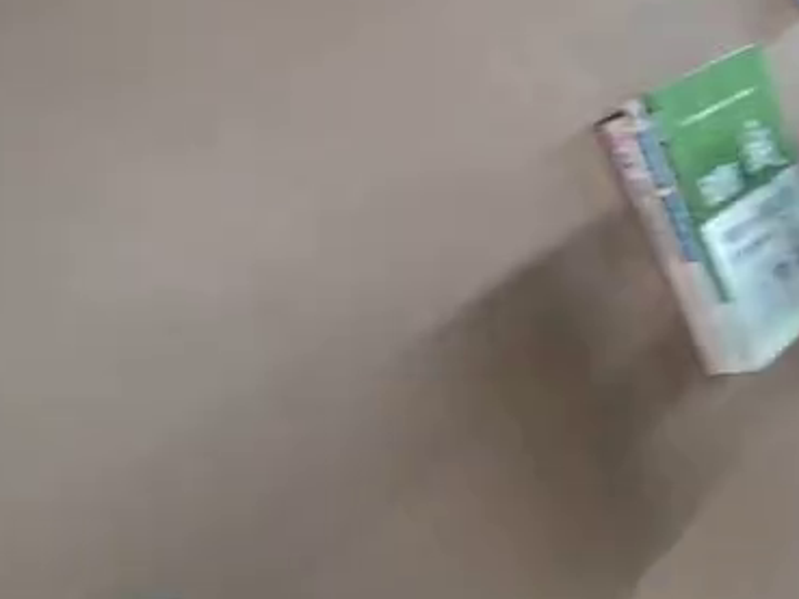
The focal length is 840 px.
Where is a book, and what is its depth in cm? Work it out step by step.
Pixel: (715, 182)
Opposite edges: (675, 83), (791, 342)
Size in the image = sqrt((791 - 675)^2 + (342 - 83)^2) = 284 px
Physical size: about 23.6 cm
Distance = focal length * physical size / size in the image = 840 * 23.6 / 284 = 69.8 cm
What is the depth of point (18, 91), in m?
0.410
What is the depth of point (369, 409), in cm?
50.3
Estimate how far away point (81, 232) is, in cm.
41.9
